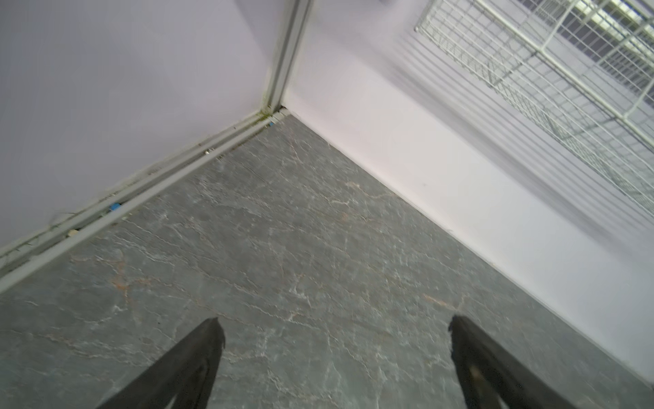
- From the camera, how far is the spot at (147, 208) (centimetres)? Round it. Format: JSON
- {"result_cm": 28}
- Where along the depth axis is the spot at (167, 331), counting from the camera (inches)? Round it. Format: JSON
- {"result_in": 9}
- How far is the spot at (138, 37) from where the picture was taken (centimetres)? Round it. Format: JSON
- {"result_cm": 23}
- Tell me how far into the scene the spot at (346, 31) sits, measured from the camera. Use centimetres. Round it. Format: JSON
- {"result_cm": 43}
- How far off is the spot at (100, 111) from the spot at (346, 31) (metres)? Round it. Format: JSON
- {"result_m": 0.39}
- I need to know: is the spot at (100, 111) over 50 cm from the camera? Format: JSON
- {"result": false}
